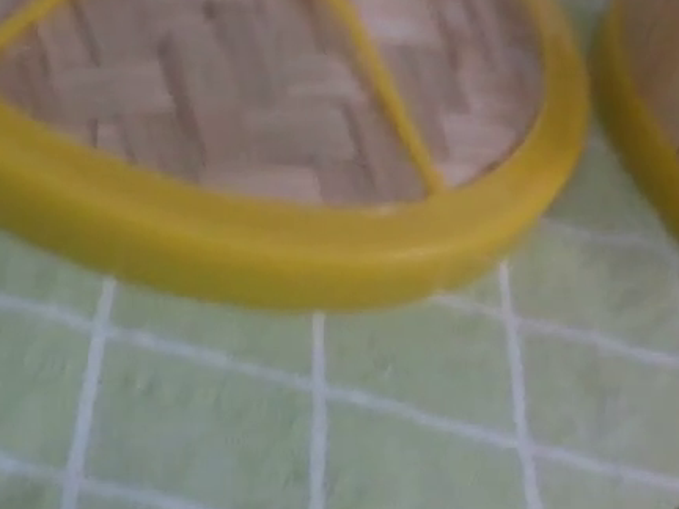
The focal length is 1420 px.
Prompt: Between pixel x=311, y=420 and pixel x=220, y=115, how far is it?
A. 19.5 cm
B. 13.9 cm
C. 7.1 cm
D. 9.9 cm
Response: C.

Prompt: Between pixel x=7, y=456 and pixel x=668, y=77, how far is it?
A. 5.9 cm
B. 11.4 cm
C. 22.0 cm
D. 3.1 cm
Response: C.

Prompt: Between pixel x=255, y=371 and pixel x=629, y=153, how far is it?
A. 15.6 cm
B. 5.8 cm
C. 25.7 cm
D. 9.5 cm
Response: A.

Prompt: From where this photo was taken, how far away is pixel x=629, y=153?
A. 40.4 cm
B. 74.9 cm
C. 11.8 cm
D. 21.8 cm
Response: A.

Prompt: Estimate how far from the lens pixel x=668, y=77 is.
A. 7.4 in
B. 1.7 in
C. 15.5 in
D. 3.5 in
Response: C.

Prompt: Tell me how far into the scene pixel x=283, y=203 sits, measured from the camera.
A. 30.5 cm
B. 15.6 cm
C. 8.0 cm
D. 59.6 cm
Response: A.

